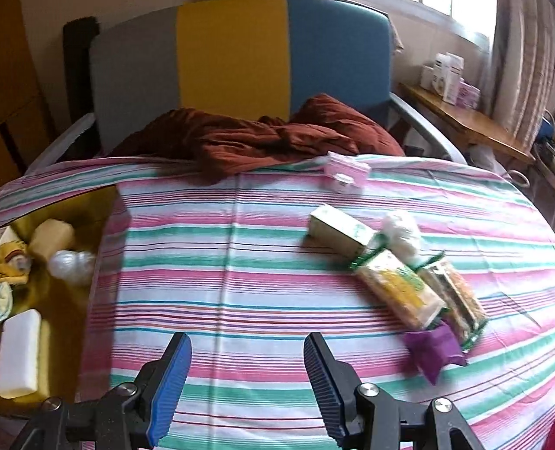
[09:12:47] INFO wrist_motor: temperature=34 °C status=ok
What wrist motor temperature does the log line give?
34 °C

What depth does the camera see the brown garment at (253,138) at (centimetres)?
40 cm

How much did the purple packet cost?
Can't tell from the photo

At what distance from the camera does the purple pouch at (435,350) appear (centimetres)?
18 cm

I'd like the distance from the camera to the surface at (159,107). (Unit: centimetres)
84 cm

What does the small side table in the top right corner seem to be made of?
Wood

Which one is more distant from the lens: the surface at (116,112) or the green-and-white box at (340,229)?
The surface at (116,112)

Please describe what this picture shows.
Black gripper fingers reach over a striped cloth with small packages scattered on it, with a bin of items on the left and a crumpled brown cloth at the back.

